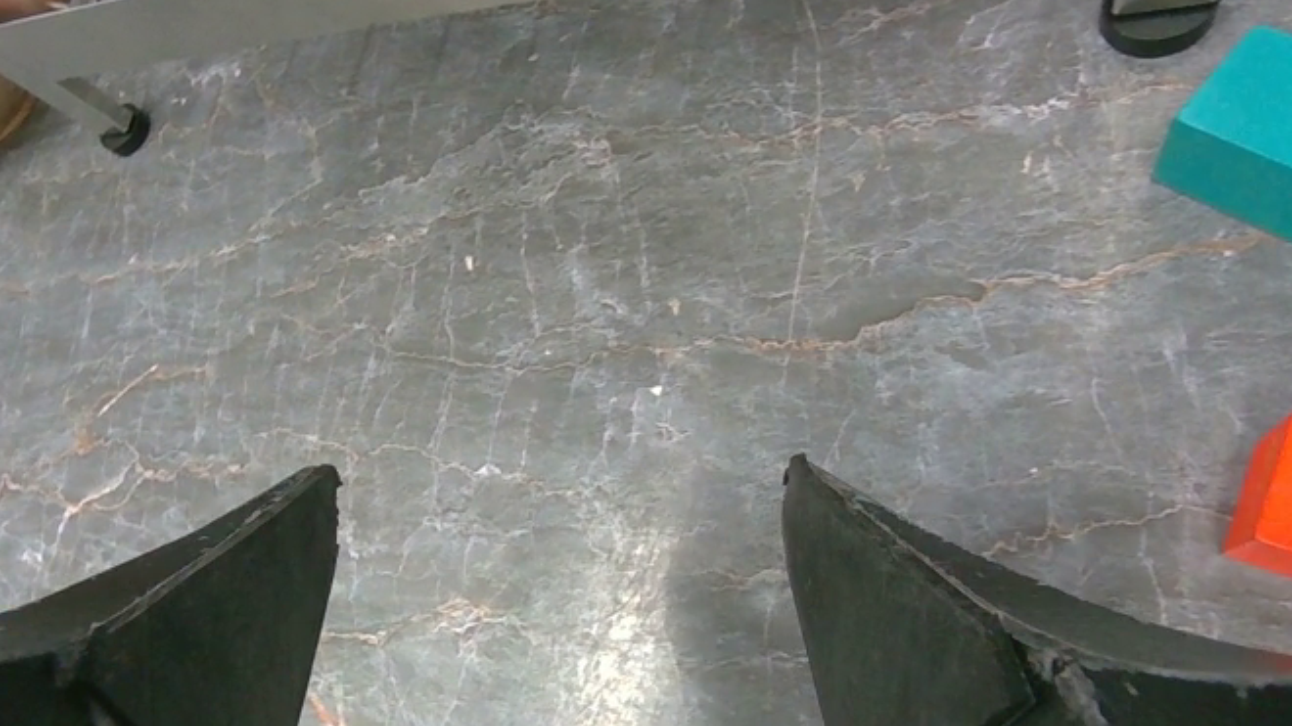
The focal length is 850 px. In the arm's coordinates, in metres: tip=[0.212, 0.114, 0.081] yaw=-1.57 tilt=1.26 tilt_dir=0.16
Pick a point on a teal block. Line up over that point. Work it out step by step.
Teal block: at (1283, 141)
Where the gripper would land: (690, 542)
Error right in the image ≈ 0.129 m
Error up in the image ≈ 0.065 m
Image right, in the arm's axes = (cos(yaw), sin(yaw)) = (cos(-1.57), sin(-1.57)) = (0.001, -1.000)
Image up, in the arm's axes = (-sin(yaw), cos(yaw)) = (1.000, 0.001)
Move = error right · image right + error up · image up = 0.129 · (0.001, -1.000) + 0.065 · (1.000, 0.001) = (0.065, -0.129) m
Target = tip + move = (0.212, 0.114) + (0.065, -0.129) = (0.277, -0.015) m
Length of the move = √(0.065² + (-0.129)²) = 0.144 m
Lined up before the move (within 0.02 m)? 0.144 ≥ 0.02, so no
